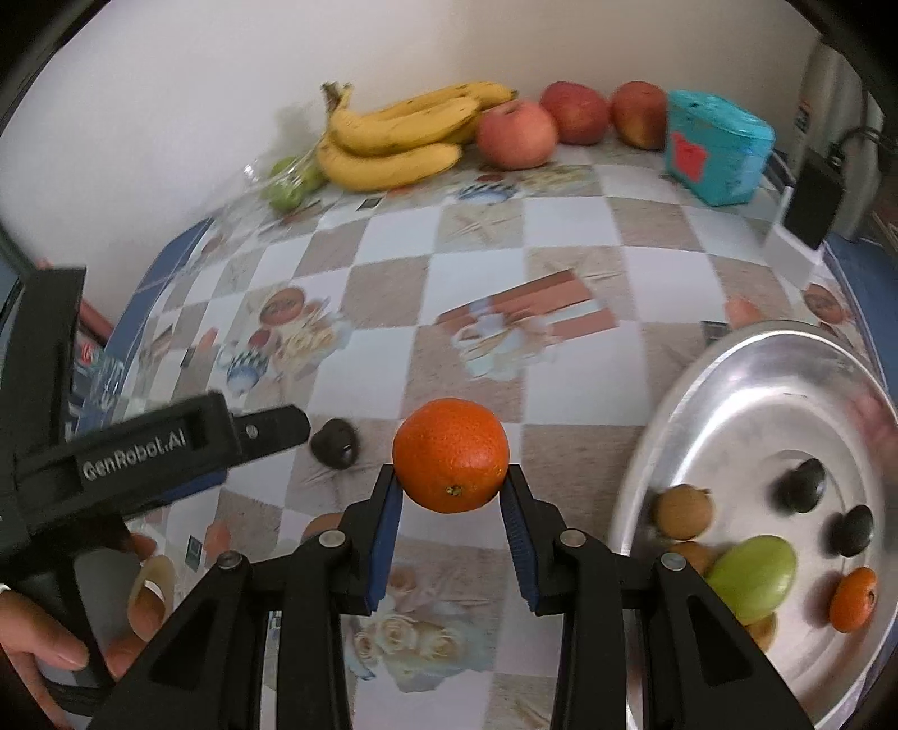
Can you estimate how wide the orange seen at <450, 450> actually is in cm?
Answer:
3.7
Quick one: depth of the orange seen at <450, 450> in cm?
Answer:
9.9
